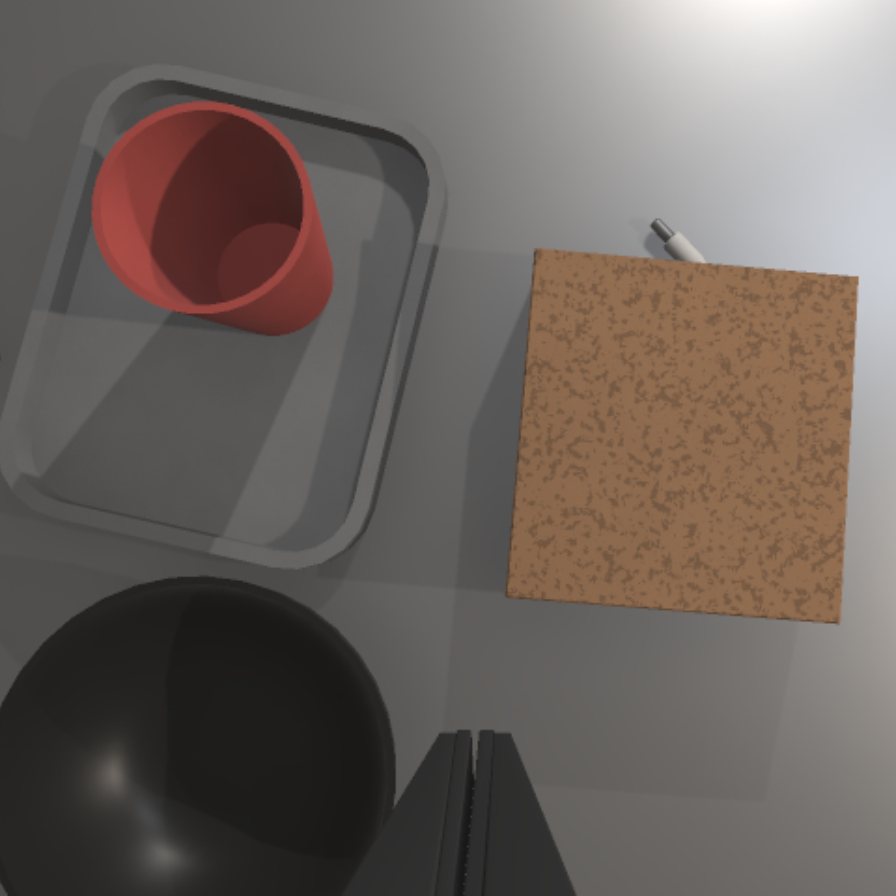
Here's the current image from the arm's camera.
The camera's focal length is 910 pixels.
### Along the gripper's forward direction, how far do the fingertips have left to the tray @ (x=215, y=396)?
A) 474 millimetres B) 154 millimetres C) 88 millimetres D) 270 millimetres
D

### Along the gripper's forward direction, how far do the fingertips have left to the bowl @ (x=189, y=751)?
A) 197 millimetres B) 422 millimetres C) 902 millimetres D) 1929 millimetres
A

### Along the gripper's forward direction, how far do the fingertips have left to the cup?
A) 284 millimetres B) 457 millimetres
A

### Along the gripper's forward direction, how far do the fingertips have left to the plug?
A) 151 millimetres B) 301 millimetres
B

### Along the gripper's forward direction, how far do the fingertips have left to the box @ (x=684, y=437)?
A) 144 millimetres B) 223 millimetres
B

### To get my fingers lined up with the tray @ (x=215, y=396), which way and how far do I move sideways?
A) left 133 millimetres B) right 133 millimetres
A

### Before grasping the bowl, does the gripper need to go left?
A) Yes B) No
A

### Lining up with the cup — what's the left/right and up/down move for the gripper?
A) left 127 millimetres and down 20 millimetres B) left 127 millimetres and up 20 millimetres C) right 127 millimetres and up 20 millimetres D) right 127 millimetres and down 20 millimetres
B

